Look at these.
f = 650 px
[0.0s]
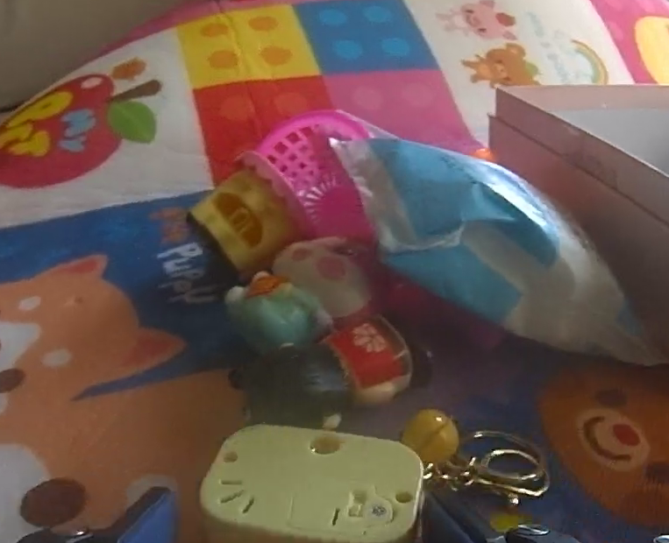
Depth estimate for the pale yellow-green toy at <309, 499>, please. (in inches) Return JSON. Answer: {"answer_in": 5.7}
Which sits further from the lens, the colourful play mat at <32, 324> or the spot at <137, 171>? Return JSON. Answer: {"answer": "spot at <137, 171>"}
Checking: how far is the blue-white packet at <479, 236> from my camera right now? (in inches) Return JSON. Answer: {"answer_in": 9.0}
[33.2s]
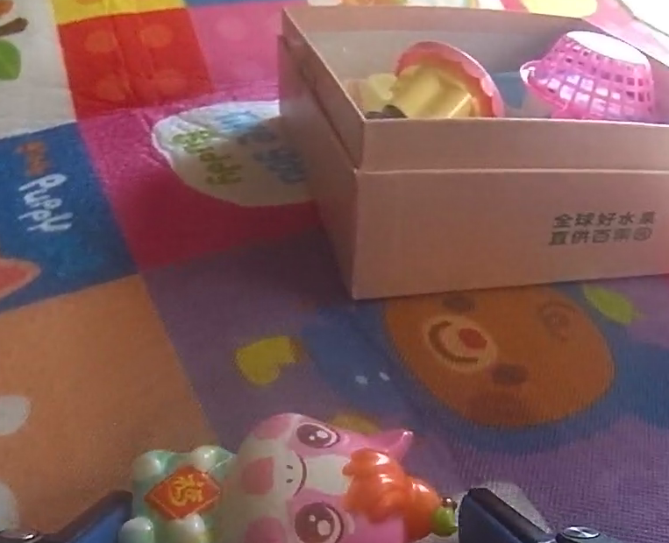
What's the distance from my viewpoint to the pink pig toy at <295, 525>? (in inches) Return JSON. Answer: {"answer_in": 4.6}
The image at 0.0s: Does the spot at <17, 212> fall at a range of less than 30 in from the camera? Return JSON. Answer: {"answer": true}
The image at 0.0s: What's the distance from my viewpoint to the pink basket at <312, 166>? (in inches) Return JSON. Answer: {"answer_in": 12.2}
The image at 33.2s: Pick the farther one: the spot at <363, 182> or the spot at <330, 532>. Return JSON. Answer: {"answer": "spot at <363, 182>"}
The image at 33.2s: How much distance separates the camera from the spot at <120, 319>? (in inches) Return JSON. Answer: {"answer_in": 9.1}
